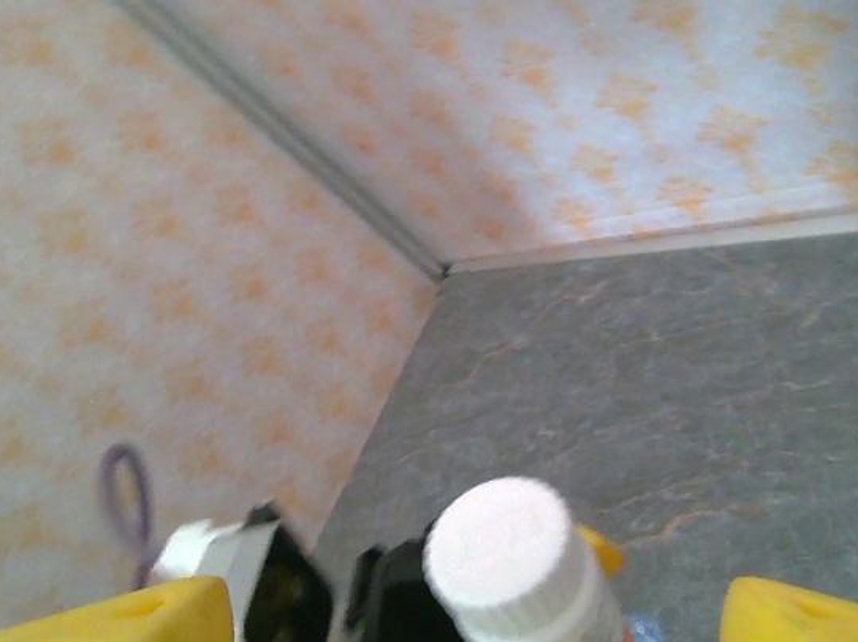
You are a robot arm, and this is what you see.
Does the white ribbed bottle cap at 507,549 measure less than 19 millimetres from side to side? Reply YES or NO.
NO
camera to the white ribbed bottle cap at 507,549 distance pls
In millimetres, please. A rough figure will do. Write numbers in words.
one hundred sixty-one millimetres
